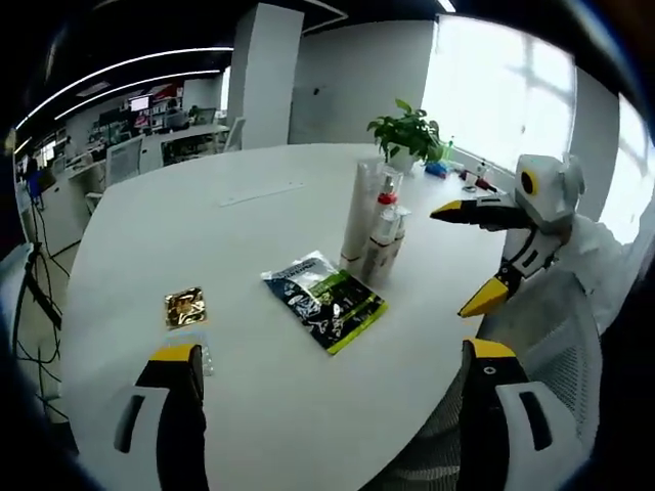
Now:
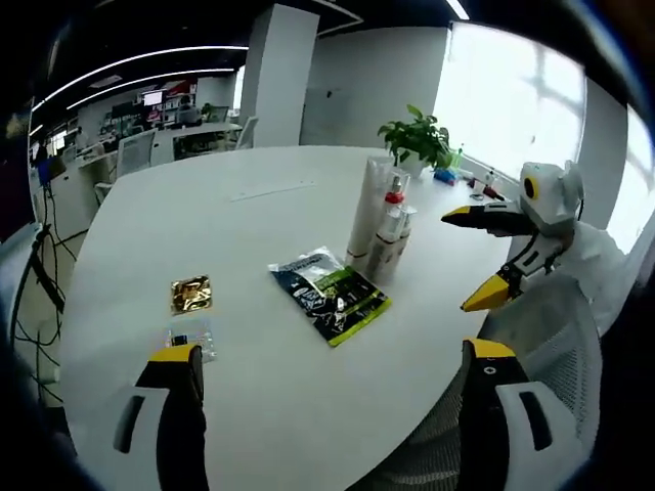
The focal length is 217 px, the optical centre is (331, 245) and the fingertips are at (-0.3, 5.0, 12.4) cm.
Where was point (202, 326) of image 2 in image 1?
[198, 339]
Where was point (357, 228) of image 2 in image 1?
[350, 231]
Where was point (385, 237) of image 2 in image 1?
[379, 240]
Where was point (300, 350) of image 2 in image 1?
[298, 360]
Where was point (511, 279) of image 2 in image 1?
[510, 282]
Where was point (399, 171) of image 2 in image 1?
[391, 170]
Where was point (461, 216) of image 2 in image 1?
[452, 212]
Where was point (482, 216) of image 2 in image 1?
[474, 211]
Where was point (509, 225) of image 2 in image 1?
[502, 219]
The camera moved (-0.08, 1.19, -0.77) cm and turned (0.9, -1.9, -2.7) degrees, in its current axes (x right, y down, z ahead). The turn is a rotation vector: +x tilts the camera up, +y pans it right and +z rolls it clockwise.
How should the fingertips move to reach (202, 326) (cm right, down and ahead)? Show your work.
Same point in image 1: (198, 339)
Lens distortion: too large to triangulate
Depth ≈ 22.6 cm
Right of the camera ≈ -16.3 cm
Down from the camera ≈ 10.2 cm
Offset = (right, down, depth) - fingertips = (-16.3, 10.2, 22.6) - (-0.3, 5.0, 12.4) = (-16.0, 5.2, 10.2) cm
Between the fingers? no
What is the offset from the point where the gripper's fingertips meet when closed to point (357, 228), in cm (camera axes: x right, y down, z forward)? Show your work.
Same point in image 1: (350, 231)
Lens distortion: small
Corrected for the turn = (350, 231) rotated by (-0.9, 1.9, 2.7) degrees = (358, 235)
Parallax in y = 235 - 228 = 7 px, too small to triangulate
Depth ≈ 31.4 cm
Right of the camera = (x - centre x) * depth / focal length = (357 - 331) * 31.4 / 217 = 3.8 cm
Down from the camera = (y - centre y) * depth / focal length = (228 - 245) * 31.4 / 217 = -2.5 cm
Offset = (right, down, depth) - fingertips = (3.8, -2.5, 31.4) - (-0.3, 5.0, 12.4) = (4.1, -7.5, 19.0) cm
Between the fingers? no
